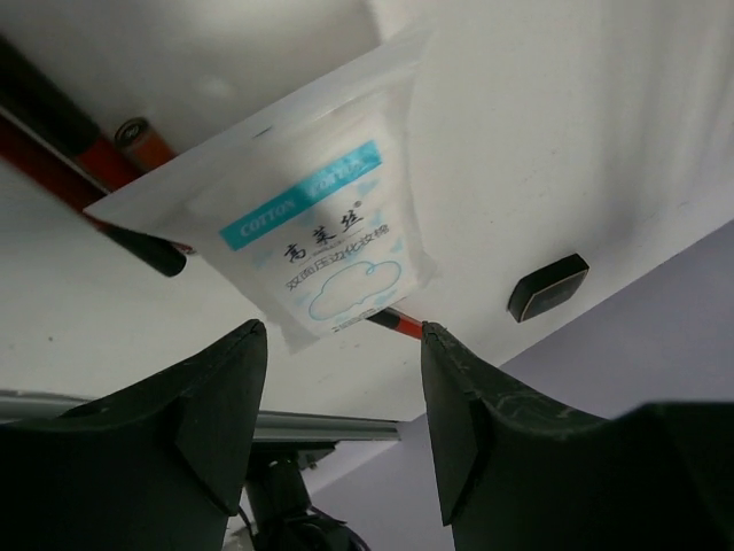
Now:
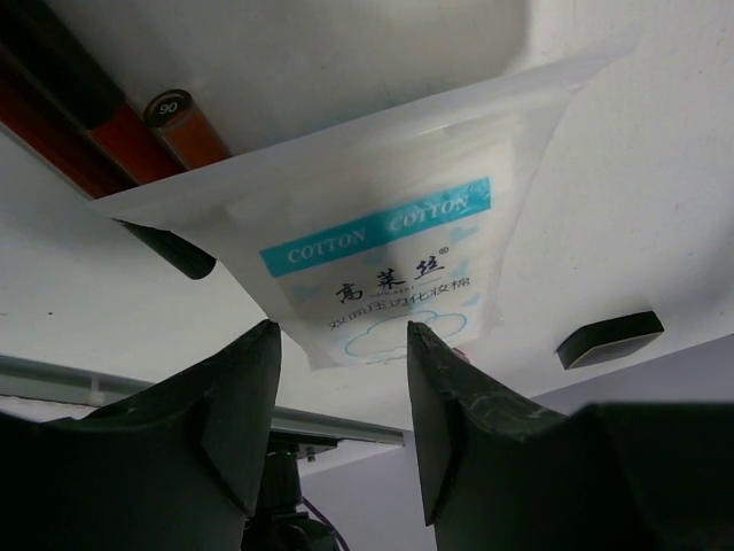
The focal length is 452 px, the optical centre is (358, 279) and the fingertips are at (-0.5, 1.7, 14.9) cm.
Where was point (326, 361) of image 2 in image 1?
[296, 327]
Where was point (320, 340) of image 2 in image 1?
[285, 304]
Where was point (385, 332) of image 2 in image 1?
[337, 289]
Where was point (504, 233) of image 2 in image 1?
[400, 181]
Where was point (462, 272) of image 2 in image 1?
[379, 220]
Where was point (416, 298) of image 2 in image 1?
[350, 249]
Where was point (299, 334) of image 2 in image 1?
[266, 301]
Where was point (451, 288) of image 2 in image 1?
[375, 237]
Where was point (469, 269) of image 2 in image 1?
[383, 216]
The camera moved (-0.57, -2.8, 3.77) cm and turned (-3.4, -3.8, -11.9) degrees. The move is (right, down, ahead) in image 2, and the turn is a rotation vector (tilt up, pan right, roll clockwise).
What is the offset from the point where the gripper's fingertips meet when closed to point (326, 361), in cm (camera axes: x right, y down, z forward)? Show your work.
Match in image 1: (296, 327)
Lens distortion: small
Without the rotation = (296, 327) rotated by (3.4, 3.8, 11.9) degrees = (321, 289)
Shift in y = 289 - 361 = -72 px
Pixels from centre = 289 - 279 = 10 px
Depth = (focal length × move down - pixels from centre × move ahead) / shift = (452 × (-2.8) - 10 × 3.77) / (-72) = (-1265.6 - 37.7) / (-72) = -1303.3 / (-72) = 18.1 cm
Right of the camera = (x - centre x) × depth / focal length = (326 - 358) × 18.1 / 452 = -1.3 cm
Down from the camera = (y - centre y) × depth / focal length = (361 - 279) × 18.1 / 452 = 3.3 cm
From the fingertips = (right, down, depth) - fingertips = (-1.3, 3.3, 18.1) - (-0.5, 1.7, 14.9) = (-0.8, 1.6, 3.2) cm
Would the fingertips close on that exact spot? no
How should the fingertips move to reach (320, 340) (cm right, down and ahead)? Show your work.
Match in image 1: (285, 304)
Lens distortion: small
Without the rotation = (285, 304) rotated by (3.4, 3.8, 11.9) degrees = (315, 265)
Shift in y = 265 - 340 = -75 px
Pixels from centre = 265 - 279 = -14 px
Depth = (focal length × move down - pixels from centre × move ahead) / shift = (452 × (-2.8) - (-14) × 3.77) / (-75) = (-1265.6 - (-52.78)) / (-75) = -1212.82 / (-75) = 16.2 cm
Right of the camera = (x - centre x) × depth / focal length = (320 - 358) × 16.2 / 452 = -1.4 cm
Down from the camera = (y - centre y) × depth / focal length = (340 - 279) × 16.2 / 452 = 2.2 cm
From the fingertips = (right, down, depth) - fingertips = (-1.4, 2.2, 16.2) - (-0.5, 1.7, 14.9) = (-0.9, 0.5, 1.3) cm
Would the fingertips close on that exact spot? maybe
